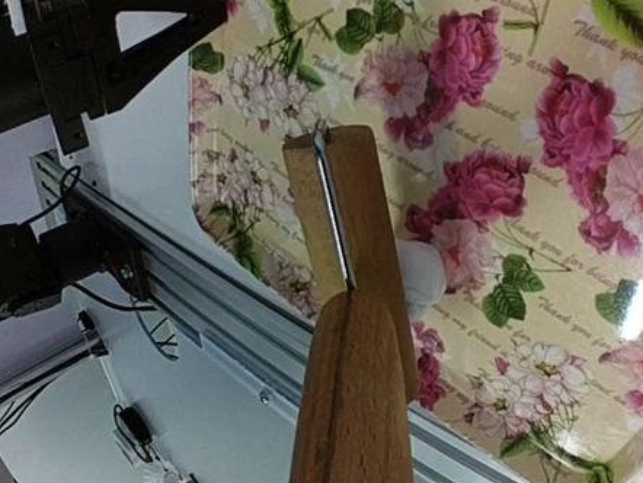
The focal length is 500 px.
[request] Of the point at x=450, y=269 and the point at x=541, y=35, which one is farther from the camera?
[reply] The point at x=450, y=269
[request] Does the point at x=185, y=105 appear closer to the camera than the point at x=488, y=70 in this picture?
[reply] No
[request] Compare the point at x=57, y=127 with the point at x=178, y=50: which one is closer to the camera?
[reply] The point at x=57, y=127
[request] What's the straight distance from the point at x=450, y=269 over to the point at x=447, y=351, in millimetres?
[reply] 47 mm
